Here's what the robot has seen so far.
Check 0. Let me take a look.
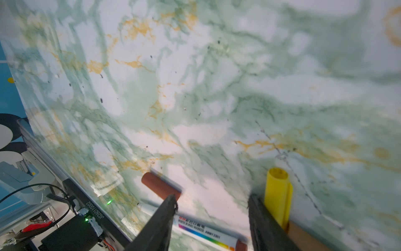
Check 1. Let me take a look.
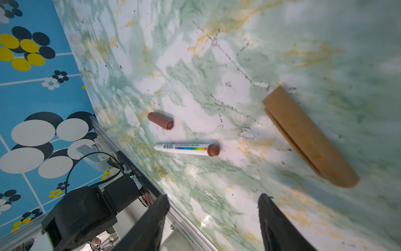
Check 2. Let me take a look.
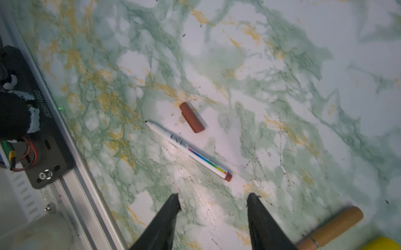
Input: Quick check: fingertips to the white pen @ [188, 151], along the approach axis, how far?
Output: 8 cm more.
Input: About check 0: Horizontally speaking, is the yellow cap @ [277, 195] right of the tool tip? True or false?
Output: True
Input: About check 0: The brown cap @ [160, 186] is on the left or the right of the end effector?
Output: Left, judging by the image.
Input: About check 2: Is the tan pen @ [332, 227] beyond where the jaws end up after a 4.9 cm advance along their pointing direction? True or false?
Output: False
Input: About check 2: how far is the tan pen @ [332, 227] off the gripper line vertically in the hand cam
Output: Moving 8 cm down aligns it.
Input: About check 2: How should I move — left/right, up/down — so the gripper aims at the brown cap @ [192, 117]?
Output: Move 2 cm to the left and 1 cm up to align with the brown cap @ [192, 117].
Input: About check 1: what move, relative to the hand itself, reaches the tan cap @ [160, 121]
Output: Move the gripper 6 cm to the left, 1 cm up and 9 cm forward.
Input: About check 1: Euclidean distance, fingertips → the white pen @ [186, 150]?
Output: Distance is 6 cm.
